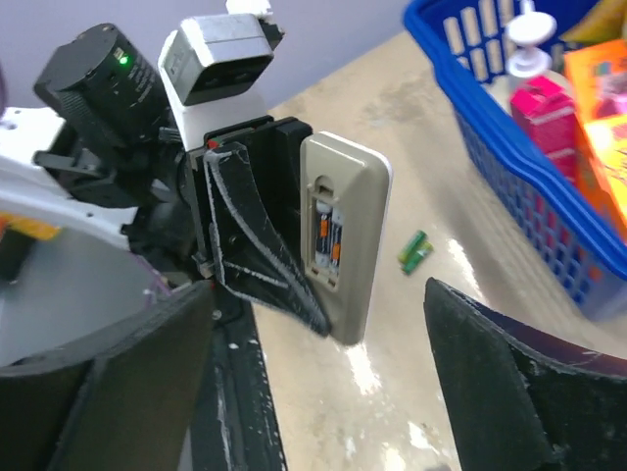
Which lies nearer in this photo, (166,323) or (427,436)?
(166,323)

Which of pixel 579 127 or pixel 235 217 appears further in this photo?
pixel 579 127

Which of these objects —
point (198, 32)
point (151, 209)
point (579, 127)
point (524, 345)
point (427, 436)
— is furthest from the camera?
point (151, 209)

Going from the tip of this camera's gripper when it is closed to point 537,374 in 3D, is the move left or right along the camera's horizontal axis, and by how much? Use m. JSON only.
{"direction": "right", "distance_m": 0.041}

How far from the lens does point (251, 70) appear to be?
0.645 feet

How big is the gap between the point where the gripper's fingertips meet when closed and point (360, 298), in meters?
0.07

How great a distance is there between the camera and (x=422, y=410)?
372 millimetres

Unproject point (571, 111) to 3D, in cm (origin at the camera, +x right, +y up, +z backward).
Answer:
(18.1, 9.4, -27.6)

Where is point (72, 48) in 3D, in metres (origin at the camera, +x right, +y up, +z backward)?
(-0.150, 0.116, -0.229)

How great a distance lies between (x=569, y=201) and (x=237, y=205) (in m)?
0.18

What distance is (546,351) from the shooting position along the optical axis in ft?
0.26

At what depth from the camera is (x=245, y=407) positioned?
0.44 meters

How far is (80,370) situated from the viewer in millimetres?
68

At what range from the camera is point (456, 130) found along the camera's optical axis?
49.8 cm

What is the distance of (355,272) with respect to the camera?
0.20 m

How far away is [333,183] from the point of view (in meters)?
0.18

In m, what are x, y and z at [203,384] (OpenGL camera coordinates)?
(-0.146, -0.176, -0.473)

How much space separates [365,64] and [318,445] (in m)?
0.55

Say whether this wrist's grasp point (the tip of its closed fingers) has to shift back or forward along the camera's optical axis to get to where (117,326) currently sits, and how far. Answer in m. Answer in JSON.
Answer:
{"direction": "back", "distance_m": 0.053}

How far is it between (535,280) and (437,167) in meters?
0.18

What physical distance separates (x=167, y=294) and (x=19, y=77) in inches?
15.42

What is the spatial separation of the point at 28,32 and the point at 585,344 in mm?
768

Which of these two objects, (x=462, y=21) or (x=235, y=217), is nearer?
(x=235, y=217)

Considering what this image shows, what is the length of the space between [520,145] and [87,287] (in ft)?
2.21

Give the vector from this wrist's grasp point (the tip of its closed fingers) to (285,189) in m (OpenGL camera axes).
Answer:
(-0.021, 0.050, -0.093)

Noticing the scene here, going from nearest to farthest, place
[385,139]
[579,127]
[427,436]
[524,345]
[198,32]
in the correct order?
[524,345] → [198,32] → [579,127] → [427,436] → [385,139]

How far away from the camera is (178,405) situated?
112 mm
